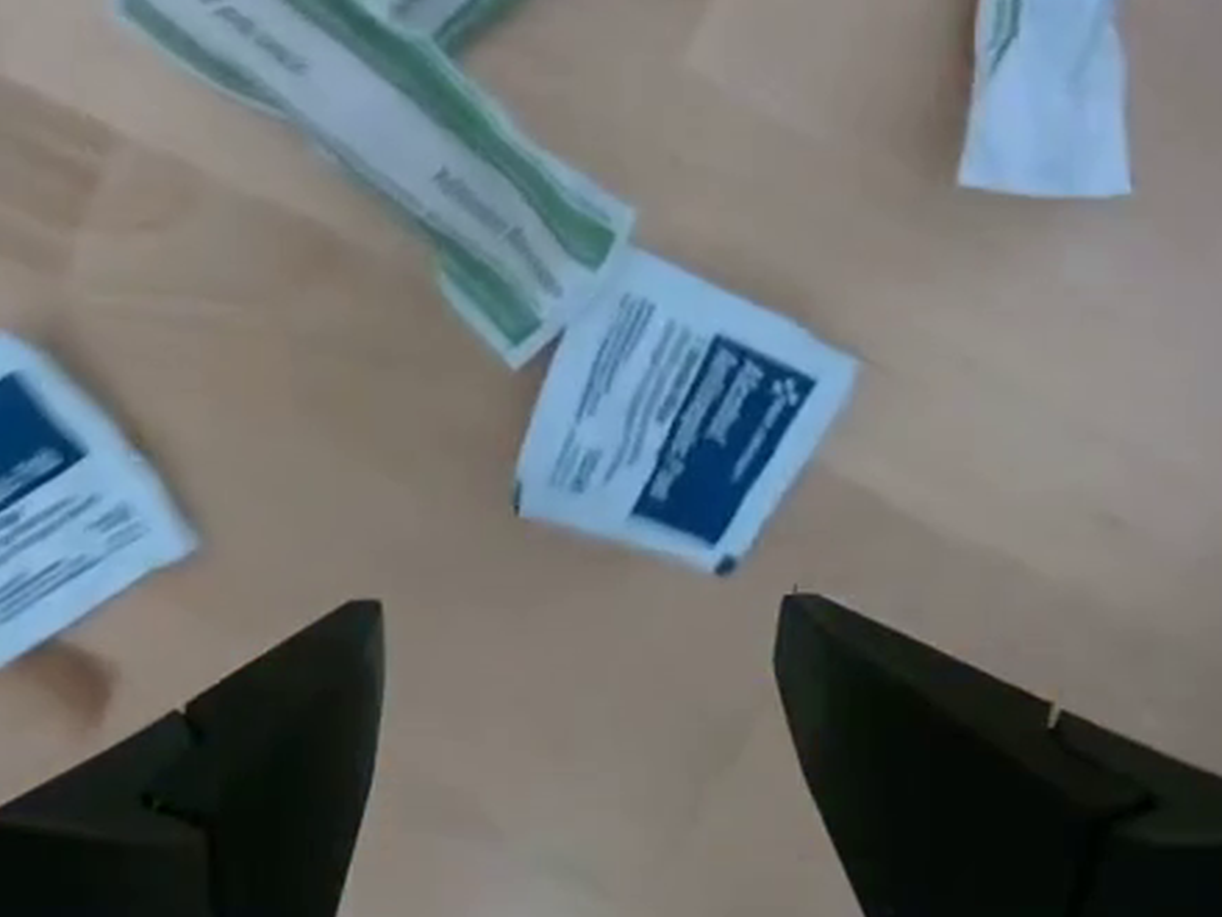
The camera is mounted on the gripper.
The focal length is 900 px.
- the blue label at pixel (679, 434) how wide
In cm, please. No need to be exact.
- approximately 2 centimeters
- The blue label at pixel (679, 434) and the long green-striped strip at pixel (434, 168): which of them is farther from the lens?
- the blue label
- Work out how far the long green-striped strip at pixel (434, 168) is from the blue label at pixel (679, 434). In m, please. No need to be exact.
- approximately 0.06 meters
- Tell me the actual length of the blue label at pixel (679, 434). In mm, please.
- approximately 34 millimeters
